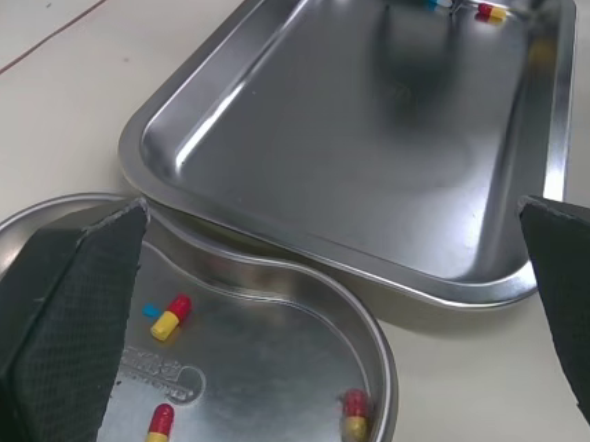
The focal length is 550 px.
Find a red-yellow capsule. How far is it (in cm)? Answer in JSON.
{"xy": [177, 313], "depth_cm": 22.2}
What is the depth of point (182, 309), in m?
0.224
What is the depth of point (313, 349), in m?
0.215
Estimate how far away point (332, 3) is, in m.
0.411
